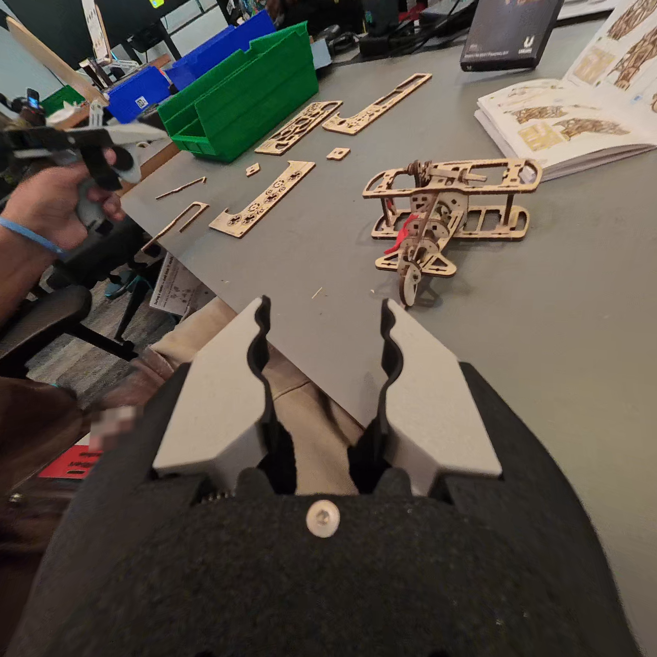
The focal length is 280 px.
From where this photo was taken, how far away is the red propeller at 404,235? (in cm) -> Approximately 22 centimeters.
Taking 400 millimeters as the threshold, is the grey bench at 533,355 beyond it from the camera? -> No.
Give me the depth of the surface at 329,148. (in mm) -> 427 millimeters or so.
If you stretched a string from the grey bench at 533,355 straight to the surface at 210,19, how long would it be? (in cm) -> Around 532 centimeters.
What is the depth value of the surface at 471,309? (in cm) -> Its depth is about 20 centimeters.
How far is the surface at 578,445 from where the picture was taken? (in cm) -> Looks like 14 centimeters.
